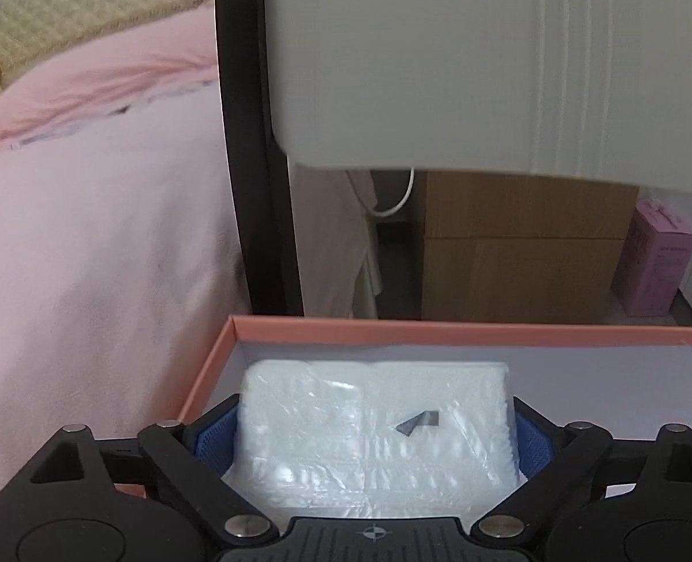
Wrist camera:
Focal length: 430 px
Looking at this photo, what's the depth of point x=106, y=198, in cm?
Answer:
22.4 centimetres
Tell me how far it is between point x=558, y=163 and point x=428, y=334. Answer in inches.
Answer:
4.3 inches
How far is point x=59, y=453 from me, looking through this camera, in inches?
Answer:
3.0 inches
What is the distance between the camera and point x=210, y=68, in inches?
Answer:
21.2 inches
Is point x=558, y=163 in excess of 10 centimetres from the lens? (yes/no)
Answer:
Yes
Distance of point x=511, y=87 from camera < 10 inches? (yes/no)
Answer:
Yes
